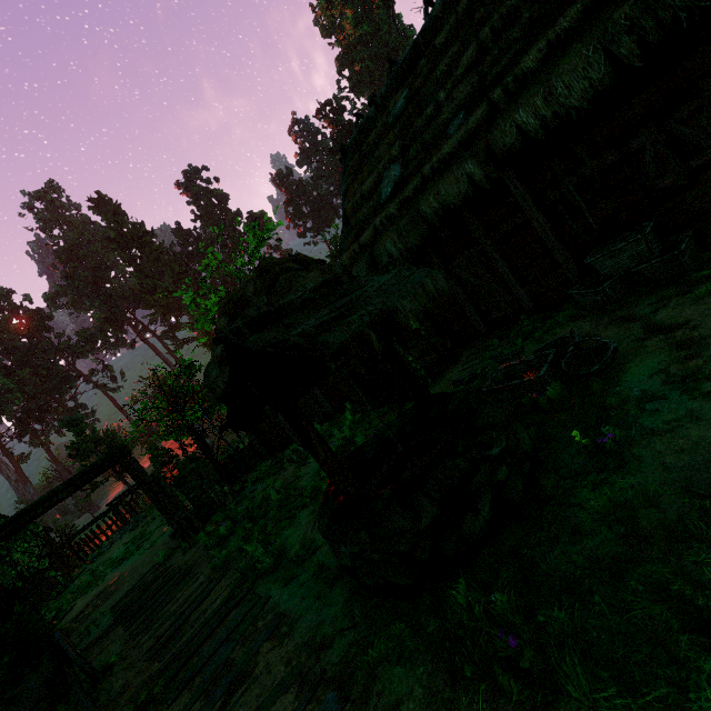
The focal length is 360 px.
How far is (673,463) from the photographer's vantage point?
9.06ft

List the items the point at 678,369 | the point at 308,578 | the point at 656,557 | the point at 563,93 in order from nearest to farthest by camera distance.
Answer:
the point at 656,557
the point at 678,369
the point at 308,578
the point at 563,93

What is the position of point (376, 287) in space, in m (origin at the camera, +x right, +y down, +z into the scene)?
(0.22, -0.74, 3.83)

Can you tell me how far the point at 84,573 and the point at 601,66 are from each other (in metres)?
25.4

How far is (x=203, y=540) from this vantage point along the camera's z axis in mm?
8398

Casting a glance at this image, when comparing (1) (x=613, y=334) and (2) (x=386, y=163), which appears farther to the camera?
(2) (x=386, y=163)

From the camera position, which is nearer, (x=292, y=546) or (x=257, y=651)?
(x=257, y=651)

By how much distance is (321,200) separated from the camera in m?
56.6

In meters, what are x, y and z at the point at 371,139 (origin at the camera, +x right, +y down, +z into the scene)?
(0.52, -7.00, 11.52)

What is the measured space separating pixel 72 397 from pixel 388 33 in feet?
199

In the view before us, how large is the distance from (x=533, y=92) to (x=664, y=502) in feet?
21.4

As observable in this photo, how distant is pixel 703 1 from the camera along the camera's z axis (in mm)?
4379

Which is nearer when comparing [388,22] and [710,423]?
[710,423]

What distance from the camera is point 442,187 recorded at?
25.3ft

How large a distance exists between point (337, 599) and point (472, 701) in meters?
2.25

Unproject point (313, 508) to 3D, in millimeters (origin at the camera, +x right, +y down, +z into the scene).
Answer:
(-778, 2852, 6637)

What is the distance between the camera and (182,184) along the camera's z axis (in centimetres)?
5550

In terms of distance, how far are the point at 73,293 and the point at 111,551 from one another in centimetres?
4771

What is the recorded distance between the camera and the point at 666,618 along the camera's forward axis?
191 cm

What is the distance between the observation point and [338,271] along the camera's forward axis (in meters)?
4.61

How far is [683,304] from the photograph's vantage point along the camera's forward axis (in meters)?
4.64

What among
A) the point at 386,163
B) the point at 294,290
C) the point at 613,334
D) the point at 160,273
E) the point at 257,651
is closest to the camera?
the point at 257,651

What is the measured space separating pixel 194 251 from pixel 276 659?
58843mm
